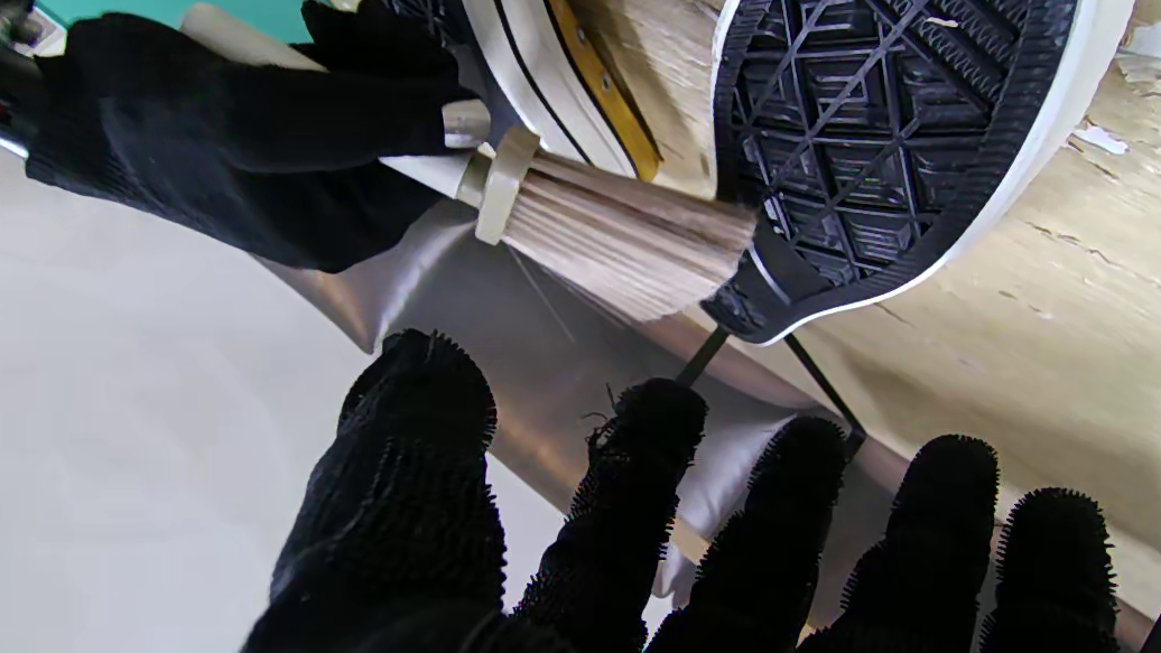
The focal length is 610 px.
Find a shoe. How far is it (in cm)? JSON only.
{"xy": [923, 22], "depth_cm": 12.0}
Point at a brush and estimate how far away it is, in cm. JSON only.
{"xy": [644, 243], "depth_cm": 18.7}
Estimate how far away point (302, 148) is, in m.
0.158
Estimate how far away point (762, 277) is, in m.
0.232
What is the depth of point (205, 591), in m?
0.571
